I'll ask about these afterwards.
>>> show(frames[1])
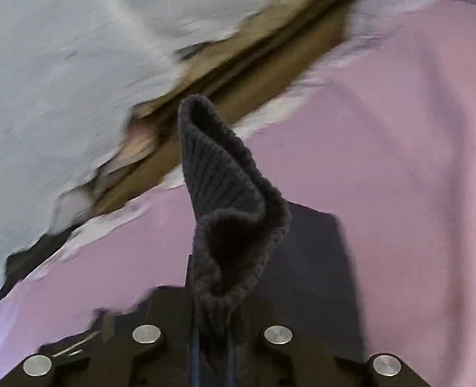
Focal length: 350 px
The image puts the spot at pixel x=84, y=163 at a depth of 22.0 in.
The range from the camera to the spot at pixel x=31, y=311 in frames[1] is 18.7 in.
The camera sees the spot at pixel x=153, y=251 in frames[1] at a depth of 15.0 in.
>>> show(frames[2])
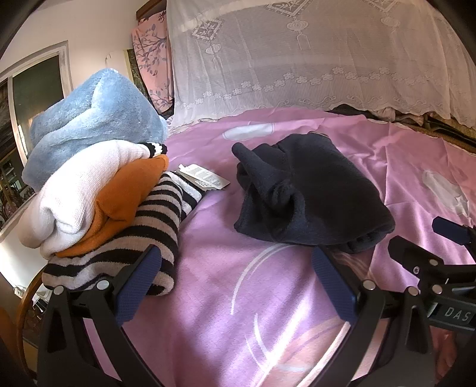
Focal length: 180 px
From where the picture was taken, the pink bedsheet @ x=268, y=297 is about 5.4 in away.
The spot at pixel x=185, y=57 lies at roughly 30.8 in from the camera.
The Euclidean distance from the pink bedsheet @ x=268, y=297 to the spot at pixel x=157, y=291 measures 3.7 in.
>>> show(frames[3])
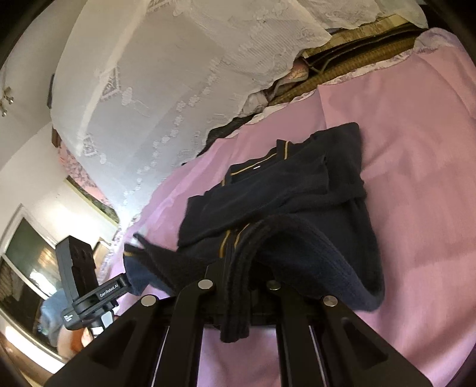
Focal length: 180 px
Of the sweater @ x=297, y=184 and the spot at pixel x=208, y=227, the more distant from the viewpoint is the spot at pixel x=208, y=227.
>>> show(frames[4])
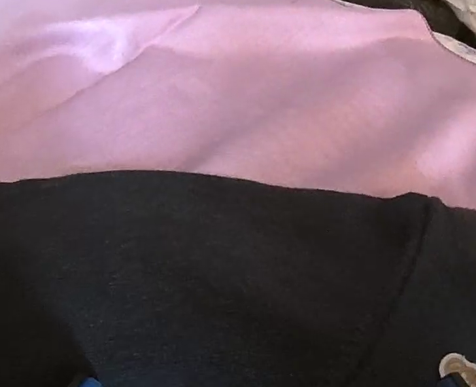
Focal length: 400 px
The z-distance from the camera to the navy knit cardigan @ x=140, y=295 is 4.7 in.
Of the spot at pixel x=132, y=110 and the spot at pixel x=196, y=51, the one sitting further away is the spot at pixel x=196, y=51.
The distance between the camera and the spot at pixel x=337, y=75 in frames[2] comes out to 22.6 in.
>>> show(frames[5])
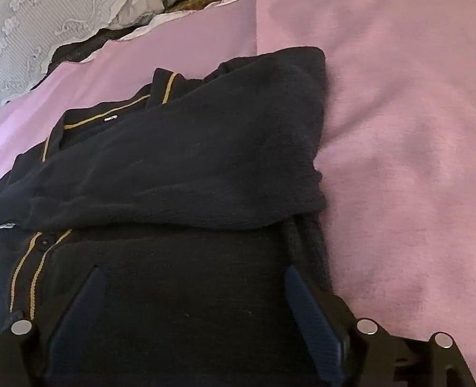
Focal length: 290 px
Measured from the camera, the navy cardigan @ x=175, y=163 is 6.5 in away.
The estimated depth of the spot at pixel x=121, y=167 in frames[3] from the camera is 33.4 in.
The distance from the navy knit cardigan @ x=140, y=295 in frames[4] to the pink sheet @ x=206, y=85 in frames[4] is 5.5 in.
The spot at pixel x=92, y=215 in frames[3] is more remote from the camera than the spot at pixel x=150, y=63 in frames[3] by 36.2 in.
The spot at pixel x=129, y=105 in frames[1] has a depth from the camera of 20.2 in.
